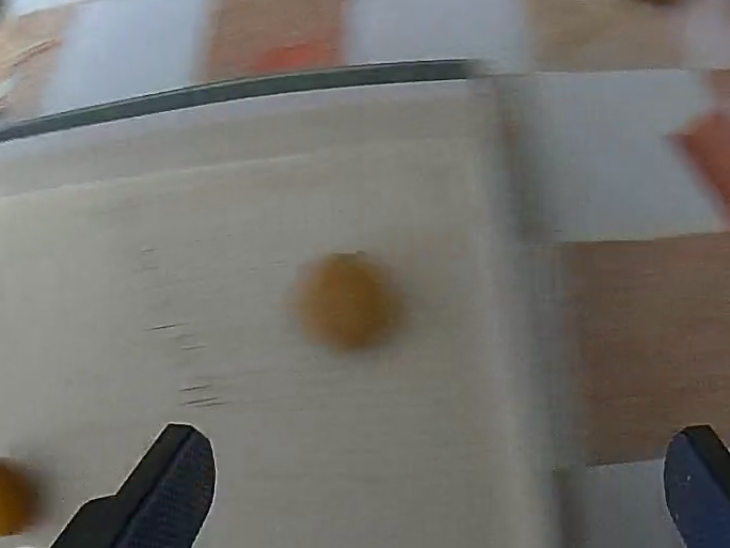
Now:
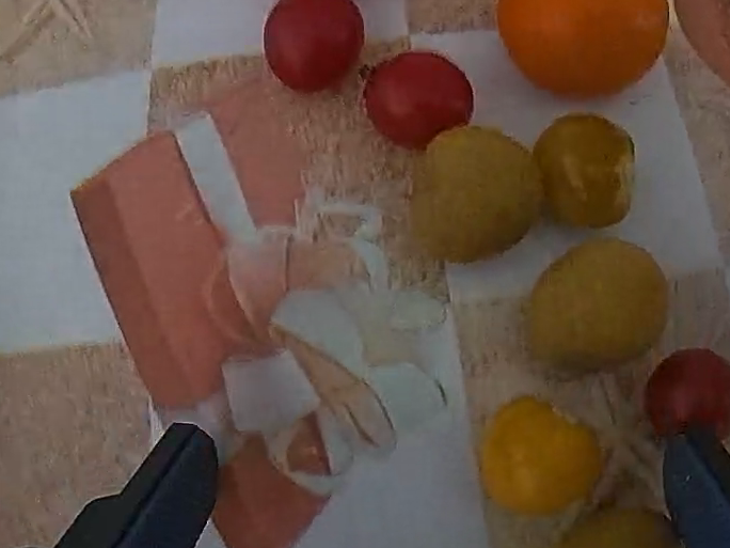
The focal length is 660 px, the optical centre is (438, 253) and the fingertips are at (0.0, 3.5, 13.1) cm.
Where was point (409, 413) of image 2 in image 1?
out of view
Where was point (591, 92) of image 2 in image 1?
out of view
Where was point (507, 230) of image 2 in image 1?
out of view
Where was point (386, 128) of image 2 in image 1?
out of view
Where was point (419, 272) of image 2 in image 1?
out of view
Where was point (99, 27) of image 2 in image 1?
[645, 35]
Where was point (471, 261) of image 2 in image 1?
out of view
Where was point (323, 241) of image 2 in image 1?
out of view
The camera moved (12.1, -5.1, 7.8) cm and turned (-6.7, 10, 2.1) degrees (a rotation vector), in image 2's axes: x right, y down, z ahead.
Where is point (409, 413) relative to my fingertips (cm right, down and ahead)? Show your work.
Same point in image 1: out of view, so can't triangulate
Depth ≈ 12.6 cm
Right of the camera = (x - centre x) × depth / focal length = (409 - 438) × 12.6 / 660 = -0.6 cm
Down from the camera = (y - centre y) × depth / focal length = (413 - 253) × 12.6 / 660 = 3.1 cm
Offset = (right, down, depth) - fingertips = (-0.6, 3.1, 12.6) - (0.0, 3.5, 13.1) = (-0.6, -0.4, -0.5) cm
Between the fingers? yes
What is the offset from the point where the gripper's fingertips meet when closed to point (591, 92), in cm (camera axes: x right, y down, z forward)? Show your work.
Same point in image 1: out of view, so can't triangulate
Depth ≈ 14.1 cm
Right of the camera ≈ 3.4 cm
Down from the camera ≈ -3.6 cm
Offset = (right, down, depth) - fingertips = (3.4, -3.6, 14.1) - (0.0, 3.5, 13.1) = (3.4, -7.1, 1.0) cm
Between the fingers? no
